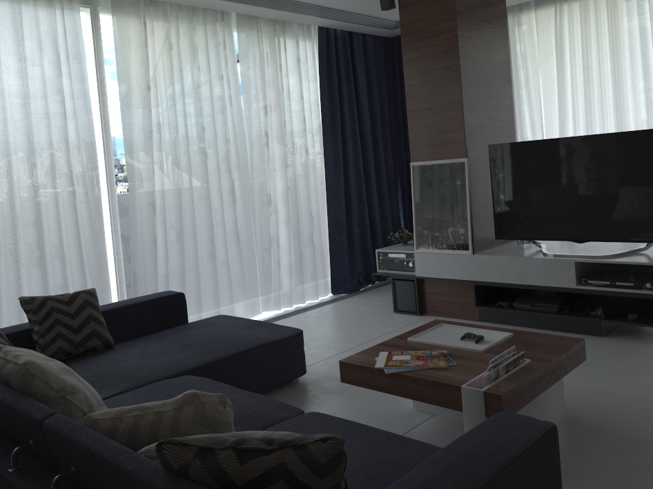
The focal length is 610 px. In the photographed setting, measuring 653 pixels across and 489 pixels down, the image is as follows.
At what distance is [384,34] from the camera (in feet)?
20.3

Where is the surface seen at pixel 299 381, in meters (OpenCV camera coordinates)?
(-0.15, 0.79, 3.61)

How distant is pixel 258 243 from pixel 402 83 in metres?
2.47

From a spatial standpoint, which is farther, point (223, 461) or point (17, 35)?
point (17, 35)

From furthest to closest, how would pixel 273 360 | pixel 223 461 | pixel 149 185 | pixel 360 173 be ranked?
1. pixel 360 173
2. pixel 149 185
3. pixel 273 360
4. pixel 223 461

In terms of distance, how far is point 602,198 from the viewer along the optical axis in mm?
3948

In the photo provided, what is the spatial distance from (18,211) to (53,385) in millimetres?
2251

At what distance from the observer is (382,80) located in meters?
6.32

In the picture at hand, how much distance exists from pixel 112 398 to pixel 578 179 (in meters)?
3.12

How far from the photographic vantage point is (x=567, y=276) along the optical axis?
398 cm

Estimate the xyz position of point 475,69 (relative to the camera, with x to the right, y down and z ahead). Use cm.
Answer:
(111, -131, 447)

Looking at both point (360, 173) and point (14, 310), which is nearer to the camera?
point (14, 310)

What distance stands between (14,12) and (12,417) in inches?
114

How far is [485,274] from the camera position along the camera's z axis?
4.39 m

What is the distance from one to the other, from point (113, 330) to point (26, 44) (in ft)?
6.35

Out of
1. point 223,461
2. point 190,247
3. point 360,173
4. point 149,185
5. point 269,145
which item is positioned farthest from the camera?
point 360,173

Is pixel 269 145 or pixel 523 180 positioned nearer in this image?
pixel 523 180

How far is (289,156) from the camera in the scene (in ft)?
17.8

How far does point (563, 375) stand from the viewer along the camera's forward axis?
268 centimetres

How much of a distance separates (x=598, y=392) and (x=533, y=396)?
2.74ft

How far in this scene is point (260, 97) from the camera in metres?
5.11

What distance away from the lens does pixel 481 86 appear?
4540 millimetres

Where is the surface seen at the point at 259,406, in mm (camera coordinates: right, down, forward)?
(-262, 635, 2465)
